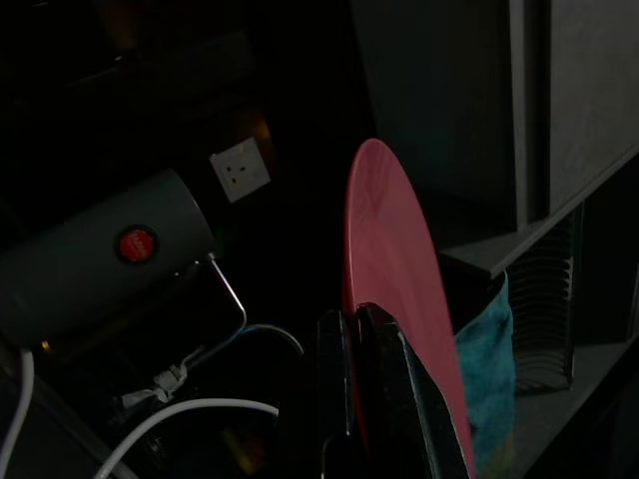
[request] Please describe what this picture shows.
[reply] The picture shows a dark, tilted view of an indoor area with a grey cylinder bearing a red label, white cables, a wall socket, a blue cloth and a gripper in the foreground.
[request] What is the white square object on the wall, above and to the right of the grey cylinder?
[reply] An electrical wall socket.
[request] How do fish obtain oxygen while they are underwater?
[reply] Most fish obtain oxygen by passing water over their gills.
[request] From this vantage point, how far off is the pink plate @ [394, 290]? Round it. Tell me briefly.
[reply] 21 cm from the camera.
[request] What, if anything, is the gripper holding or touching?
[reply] The gripper is holding a thin pink plate by its edge.
